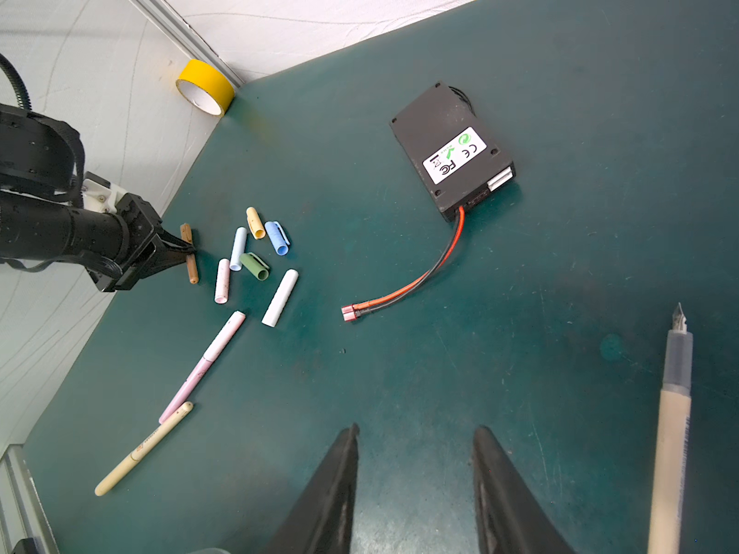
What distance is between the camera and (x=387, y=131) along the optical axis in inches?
14.38

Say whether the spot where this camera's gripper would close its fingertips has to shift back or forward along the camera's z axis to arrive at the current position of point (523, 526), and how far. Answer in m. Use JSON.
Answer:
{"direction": "back", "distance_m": 0.038}

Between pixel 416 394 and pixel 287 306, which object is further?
pixel 287 306

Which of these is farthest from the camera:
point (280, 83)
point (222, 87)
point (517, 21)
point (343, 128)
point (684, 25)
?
point (222, 87)

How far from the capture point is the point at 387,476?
21.7cm

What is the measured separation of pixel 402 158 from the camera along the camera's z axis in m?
0.33

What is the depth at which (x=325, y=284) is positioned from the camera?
32.5cm

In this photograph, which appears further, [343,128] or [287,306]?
[343,128]

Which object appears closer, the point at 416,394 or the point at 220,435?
the point at 416,394

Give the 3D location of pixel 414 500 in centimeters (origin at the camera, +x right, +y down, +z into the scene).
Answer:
(3.0, 13.4, 20.1)

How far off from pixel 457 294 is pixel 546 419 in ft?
0.32

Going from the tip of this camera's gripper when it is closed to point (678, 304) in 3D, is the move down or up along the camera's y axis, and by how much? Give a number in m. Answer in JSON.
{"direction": "up", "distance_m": 0.032}

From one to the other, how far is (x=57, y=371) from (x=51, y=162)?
43.9 cm

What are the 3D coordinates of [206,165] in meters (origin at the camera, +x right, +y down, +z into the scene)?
(-0.303, -0.201, 0.641)

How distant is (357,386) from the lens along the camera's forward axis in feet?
0.85

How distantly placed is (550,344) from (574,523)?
8.7 cm

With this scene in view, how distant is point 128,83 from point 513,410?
803mm

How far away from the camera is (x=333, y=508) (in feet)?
0.23

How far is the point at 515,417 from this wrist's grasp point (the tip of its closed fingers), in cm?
12.2

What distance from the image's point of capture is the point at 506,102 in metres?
0.28

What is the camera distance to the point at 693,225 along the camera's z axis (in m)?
0.16

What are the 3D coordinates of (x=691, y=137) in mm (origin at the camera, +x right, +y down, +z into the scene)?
(217, -89, 177)

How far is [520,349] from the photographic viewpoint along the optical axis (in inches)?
7.66

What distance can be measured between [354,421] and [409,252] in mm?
138

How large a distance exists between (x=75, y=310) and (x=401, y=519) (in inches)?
26.78

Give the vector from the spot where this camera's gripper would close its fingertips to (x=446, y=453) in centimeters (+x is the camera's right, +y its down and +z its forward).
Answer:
(3.8, 5.9, 10.5)

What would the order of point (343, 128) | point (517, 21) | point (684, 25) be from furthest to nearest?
point (343, 128) → point (517, 21) → point (684, 25)
